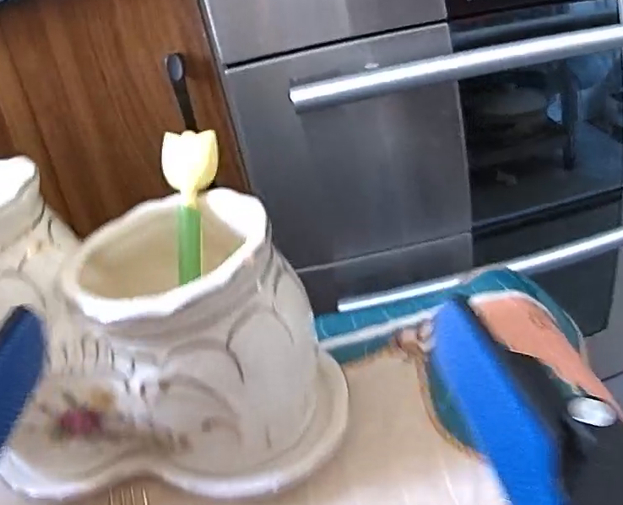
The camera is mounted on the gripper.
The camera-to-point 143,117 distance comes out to 43 centimeters.
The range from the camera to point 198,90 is 42 centimeters.
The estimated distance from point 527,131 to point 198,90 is 31 centimeters.
